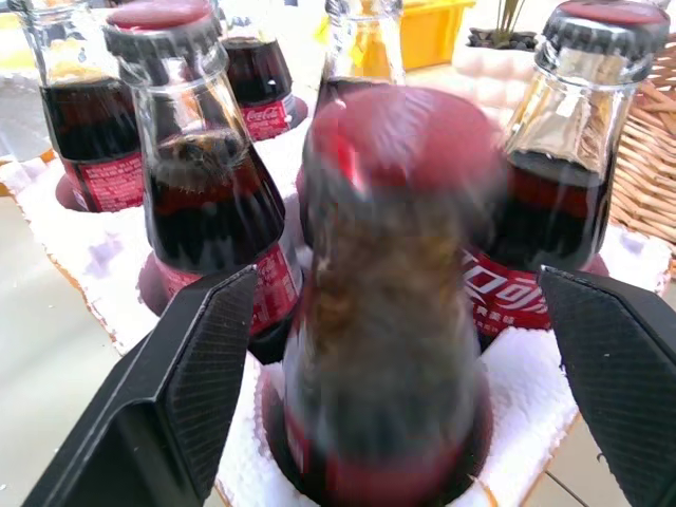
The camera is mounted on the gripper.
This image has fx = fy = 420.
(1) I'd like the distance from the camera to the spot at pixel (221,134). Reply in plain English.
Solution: 0.119 meters or so.
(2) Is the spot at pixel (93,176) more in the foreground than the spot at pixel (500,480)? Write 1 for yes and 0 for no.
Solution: 0
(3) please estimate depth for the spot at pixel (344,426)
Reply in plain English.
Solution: The depth is 0.091 meters.
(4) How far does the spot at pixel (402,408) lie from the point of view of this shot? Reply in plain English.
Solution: Around 0.093 meters.
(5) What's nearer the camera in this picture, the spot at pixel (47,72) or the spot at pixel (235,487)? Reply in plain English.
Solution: I'd say the spot at pixel (235,487).
